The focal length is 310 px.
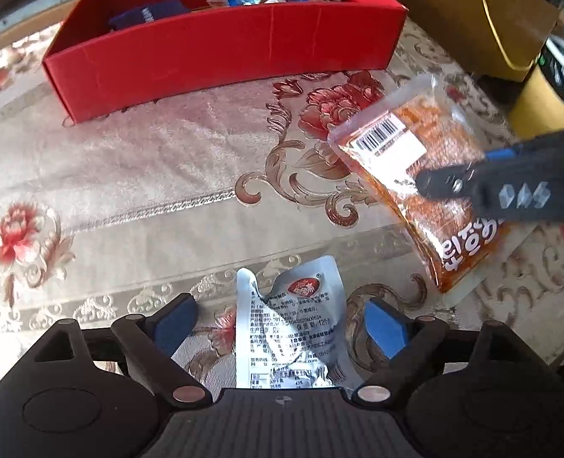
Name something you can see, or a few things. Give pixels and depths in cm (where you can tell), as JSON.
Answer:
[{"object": "silver snack pouch", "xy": [291, 324], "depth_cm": 14.5}, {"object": "brown cardboard box", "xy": [464, 14], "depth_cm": 37.8}, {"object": "red box", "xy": [217, 47], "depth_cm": 19.5}, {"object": "yellow cylinder tub", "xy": [548, 98]}, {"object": "flowered tablecloth", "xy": [138, 182], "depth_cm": 18.5}, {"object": "packet", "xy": [438, 134]}]

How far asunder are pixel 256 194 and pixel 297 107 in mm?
84

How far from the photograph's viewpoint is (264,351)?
14.0 cm

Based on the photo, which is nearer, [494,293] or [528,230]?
[494,293]

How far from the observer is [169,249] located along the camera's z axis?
0.168 meters

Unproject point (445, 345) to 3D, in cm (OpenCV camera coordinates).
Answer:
(5.2, 3.7, 8.4)

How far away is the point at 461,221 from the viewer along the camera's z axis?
0.517 ft

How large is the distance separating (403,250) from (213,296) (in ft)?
0.369

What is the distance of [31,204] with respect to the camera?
0.561ft

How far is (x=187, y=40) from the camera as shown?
0.182 metres

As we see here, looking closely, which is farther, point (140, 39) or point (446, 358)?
point (140, 39)

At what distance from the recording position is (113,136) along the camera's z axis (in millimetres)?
201

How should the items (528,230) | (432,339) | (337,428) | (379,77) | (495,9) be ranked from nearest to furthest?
(337,428)
(432,339)
(528,230)
(379,77)
(495,9)

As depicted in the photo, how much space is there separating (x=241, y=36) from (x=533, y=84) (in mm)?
751

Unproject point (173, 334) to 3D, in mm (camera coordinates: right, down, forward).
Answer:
(-43, 42, 115)

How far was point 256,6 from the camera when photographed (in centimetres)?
17.3

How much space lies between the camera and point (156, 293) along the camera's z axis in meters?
0.156

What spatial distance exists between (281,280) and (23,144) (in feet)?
0.810
